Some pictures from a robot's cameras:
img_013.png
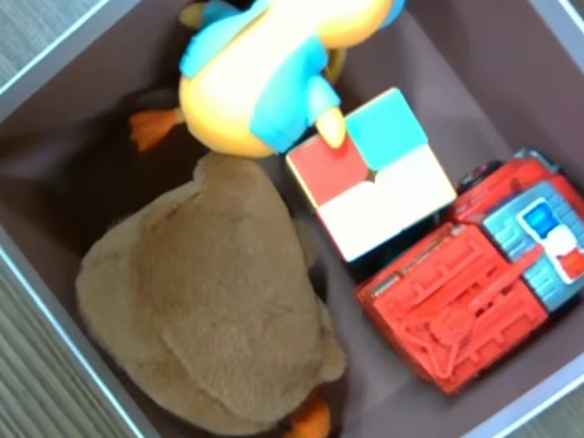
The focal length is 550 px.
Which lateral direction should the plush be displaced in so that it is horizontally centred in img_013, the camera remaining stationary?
right

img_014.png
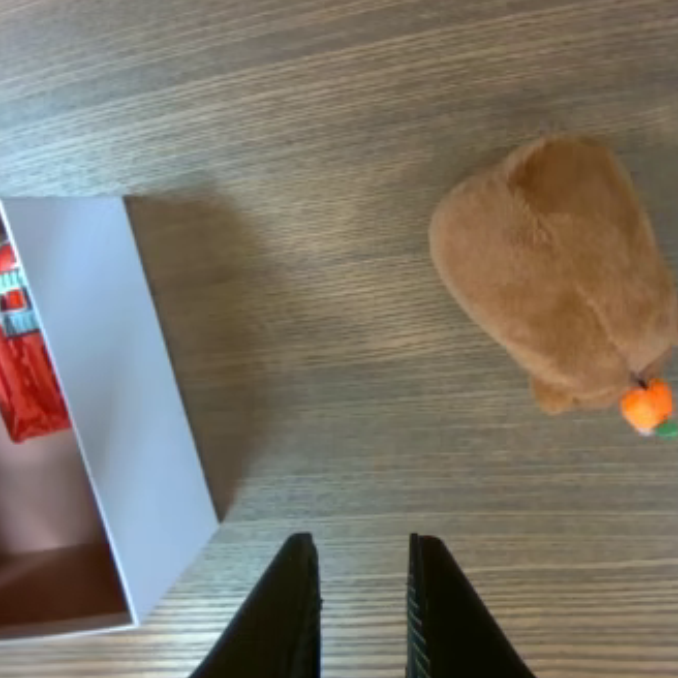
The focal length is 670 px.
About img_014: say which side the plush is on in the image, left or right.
right

